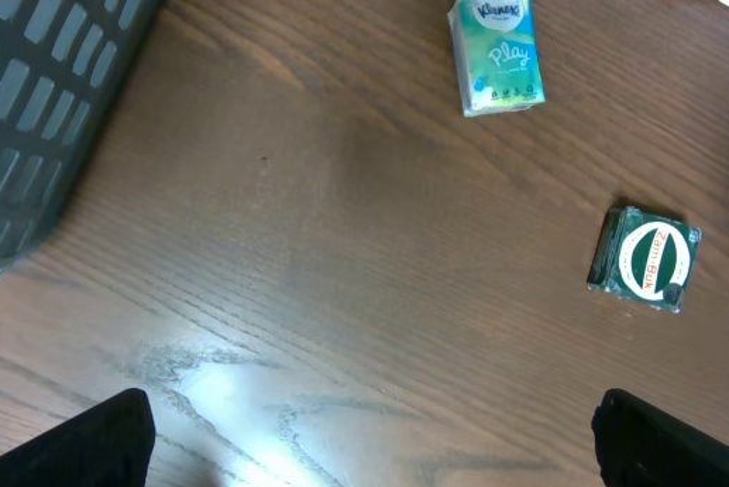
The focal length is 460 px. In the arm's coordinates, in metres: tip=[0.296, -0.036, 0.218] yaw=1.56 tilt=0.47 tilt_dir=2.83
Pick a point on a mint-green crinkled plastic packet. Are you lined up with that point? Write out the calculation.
Mint-green crinkled plastic packet: pixel (494, 34)
Spot straight below the gripper: (320, 299)
Error right in the picture ~ 0.110 m
Error up in the picture ~ 0.176 m
Picture right, in the arm's axes = (cos(yaw), sin(yaw)) = (cos(1.56), sin(1.56)) = (0.011, 1.000)
Picture up, in the arm's axes = (-sin(yaw), cos(yaw)) = (-1.000, 0.011)
Move = error right * picture right + error up * picture up = 0.110 * (0.011, 1.000) + 0.176 * (-1.000, 0.011) = (-0.175, 0.112) m
Target = tip + move = (0.296, -0.036) + (-0.175, 0.112) = (0.121, 0.076) m
Distance to move = sqrt((-0.175)**2 + 0.112**2) = 0.208 m
Lined up (within 0.02 m)? 0.208 >= 0.02, so no
